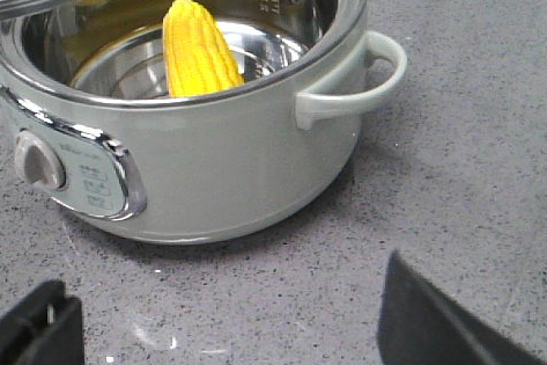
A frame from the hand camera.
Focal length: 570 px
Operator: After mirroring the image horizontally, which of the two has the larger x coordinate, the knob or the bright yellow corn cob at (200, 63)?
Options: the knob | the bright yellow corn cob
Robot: the knob
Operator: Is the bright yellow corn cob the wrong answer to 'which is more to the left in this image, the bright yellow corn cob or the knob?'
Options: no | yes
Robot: yes
